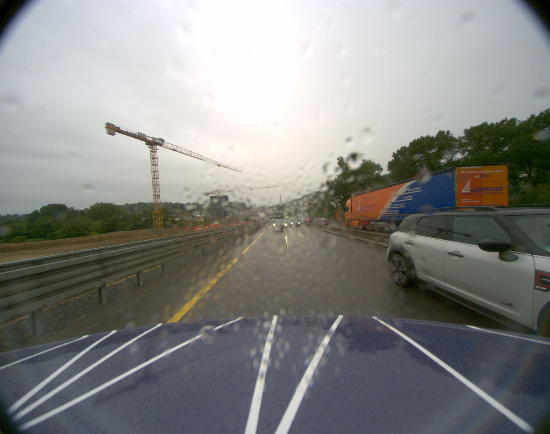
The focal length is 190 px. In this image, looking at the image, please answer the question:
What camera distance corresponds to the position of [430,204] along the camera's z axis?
1140 cm

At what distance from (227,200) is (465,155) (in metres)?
66.3

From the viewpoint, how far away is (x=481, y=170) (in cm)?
889

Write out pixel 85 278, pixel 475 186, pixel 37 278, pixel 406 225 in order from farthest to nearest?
pixel 475 186
pixel 406 225
pixel 85 278
pixel 37 278

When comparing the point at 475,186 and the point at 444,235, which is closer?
the point at 444,235

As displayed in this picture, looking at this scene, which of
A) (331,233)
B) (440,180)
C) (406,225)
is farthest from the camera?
(331,233)

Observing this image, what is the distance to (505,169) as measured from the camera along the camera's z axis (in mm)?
8890

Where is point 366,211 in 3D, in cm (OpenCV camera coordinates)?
(922, -79, 1972)

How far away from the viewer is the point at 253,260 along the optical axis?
784cm

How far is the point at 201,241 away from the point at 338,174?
64.5m

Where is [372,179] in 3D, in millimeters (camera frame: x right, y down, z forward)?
(31454, -13038, 63020)

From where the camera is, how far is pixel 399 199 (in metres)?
14.3

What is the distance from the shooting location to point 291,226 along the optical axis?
115ft

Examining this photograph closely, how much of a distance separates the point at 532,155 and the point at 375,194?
57.0m

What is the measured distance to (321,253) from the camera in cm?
867

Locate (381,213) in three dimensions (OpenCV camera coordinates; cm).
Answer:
(918, -54, 1682)

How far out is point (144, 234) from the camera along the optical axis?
4058 cm

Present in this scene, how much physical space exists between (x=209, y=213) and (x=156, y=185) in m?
72.2

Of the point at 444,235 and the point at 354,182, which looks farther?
the point at 354,182

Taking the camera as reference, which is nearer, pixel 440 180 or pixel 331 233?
pixel 440 180

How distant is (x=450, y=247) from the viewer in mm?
2922

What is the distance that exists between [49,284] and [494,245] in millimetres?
7613

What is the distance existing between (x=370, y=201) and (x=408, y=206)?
5.46 metres
